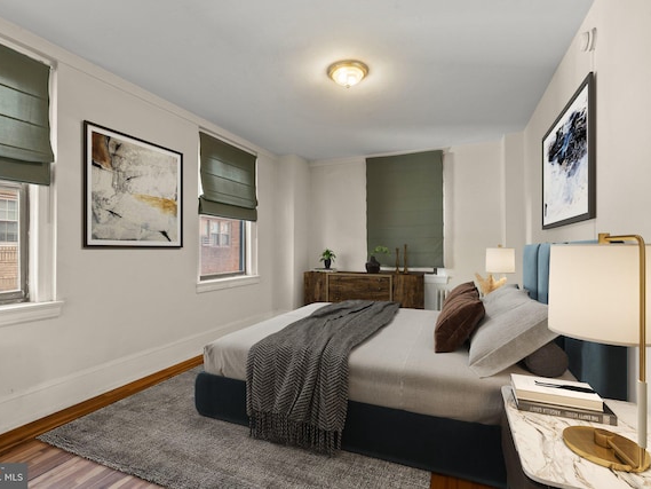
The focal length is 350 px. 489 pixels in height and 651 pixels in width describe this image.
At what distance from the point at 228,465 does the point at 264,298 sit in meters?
3.16

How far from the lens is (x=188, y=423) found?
2.23m

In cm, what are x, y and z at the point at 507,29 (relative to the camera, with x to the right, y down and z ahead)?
(114, -135, 225)

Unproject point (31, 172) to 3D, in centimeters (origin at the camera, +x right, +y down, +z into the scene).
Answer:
(-193, -47, 225)

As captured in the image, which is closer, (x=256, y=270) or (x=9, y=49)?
(x=9, y=49)

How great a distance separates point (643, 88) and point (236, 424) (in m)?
2.68

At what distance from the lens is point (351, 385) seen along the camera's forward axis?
1917 millimetres

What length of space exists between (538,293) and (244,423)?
6.97 ft

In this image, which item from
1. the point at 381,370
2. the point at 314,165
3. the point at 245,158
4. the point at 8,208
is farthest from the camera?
the point at 314,165

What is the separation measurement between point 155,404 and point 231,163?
2.78 metres

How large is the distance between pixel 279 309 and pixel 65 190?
3.24 meters

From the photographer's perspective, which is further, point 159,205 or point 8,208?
point 159,205

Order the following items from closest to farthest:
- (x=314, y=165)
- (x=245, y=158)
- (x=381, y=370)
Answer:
(x=381, y=370) < (x=245, y=158) < (x=314, y=165)

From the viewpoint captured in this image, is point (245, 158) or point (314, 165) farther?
point (314, 165)

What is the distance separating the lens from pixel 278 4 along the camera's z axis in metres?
1.99

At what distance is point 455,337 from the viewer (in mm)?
2029

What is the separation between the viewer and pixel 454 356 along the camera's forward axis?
6.47 feet

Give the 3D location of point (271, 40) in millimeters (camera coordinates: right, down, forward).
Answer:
(-361, -1356, 2337)

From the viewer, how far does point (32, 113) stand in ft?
7.39

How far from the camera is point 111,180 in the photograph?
282 centimetres

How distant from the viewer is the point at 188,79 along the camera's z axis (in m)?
2.87

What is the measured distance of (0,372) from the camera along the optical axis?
6.88ft

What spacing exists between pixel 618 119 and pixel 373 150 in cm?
342
